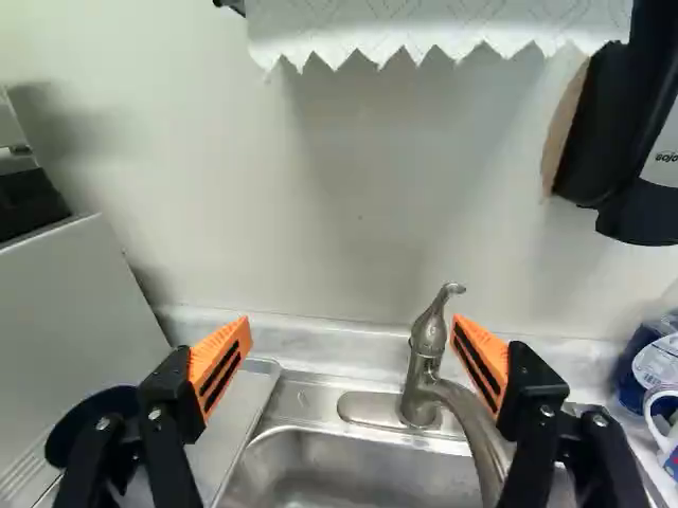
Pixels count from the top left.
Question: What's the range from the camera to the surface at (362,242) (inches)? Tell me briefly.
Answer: From where the picture was taken, the surface at (362,242) is about 15.8 inches away.

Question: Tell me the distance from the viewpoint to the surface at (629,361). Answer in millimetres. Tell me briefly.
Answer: From the viewpoint of this photo, the surface at (629,361) is 370 millimetres away.

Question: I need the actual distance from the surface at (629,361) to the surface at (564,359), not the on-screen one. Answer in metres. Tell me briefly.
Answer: The real-world distance between the surface at (629,361) and the surface at (564,359) is approximately 0.082 metres.

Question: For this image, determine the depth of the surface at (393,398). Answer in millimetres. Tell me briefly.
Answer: Seen from the camera, the surface at (393,398) lies at a depth of 432 millimetres.

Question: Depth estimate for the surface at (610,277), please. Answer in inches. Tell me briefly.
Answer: The camera is separated from the surface at (610,277) by 14.4 inches.

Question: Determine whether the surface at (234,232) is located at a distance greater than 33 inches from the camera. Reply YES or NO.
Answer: NO

